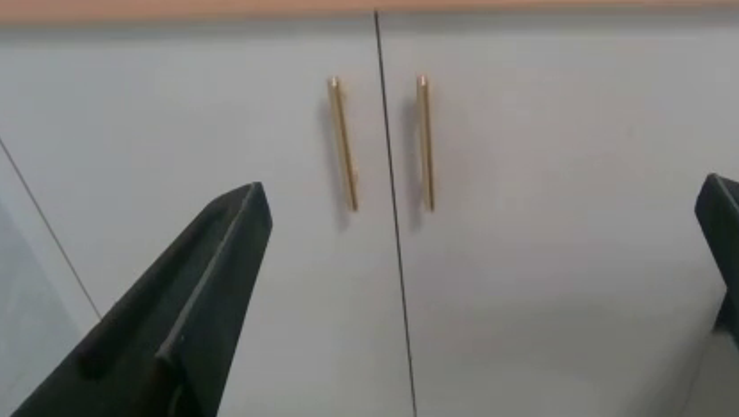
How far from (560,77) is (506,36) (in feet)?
0.213

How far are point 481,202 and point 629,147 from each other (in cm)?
16.1

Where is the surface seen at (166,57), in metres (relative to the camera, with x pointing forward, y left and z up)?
(0.552, 0.180, 0.135)

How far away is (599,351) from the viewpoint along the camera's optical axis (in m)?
0.738

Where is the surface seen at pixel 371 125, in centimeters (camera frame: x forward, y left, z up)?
(57.2, -0.4, 8.0)

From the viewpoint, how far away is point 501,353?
755mm

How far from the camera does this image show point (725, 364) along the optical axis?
0.730m

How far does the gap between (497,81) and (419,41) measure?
0.081m

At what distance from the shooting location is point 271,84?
0.556 m

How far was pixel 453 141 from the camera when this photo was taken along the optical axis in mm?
572

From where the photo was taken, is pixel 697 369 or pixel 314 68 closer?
pixel 314 68

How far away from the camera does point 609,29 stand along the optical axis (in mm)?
488

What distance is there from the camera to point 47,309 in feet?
2.435

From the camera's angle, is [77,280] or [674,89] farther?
[77,280]

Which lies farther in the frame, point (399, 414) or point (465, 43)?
point (399, 414)

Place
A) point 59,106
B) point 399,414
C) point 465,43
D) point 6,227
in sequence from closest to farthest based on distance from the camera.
point 465,43 < point 59,106 < point 6,227 < point 399,414

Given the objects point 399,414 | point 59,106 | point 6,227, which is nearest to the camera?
point 59,106

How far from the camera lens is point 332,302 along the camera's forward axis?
2.364 feet

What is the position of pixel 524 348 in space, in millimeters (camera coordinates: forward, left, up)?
(745, -207, -185)

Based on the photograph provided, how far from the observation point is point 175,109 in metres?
0.583

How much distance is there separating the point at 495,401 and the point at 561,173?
15.58 inches

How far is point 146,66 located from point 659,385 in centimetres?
75.1

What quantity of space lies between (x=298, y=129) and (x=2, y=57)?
270mm
